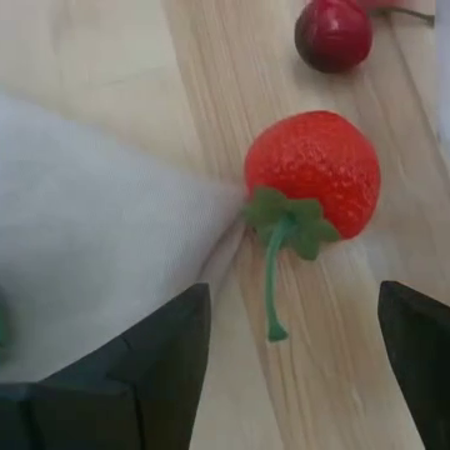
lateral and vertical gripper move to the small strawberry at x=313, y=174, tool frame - 0.2 in right and 1.2 in up
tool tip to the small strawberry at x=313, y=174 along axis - 0.3 in
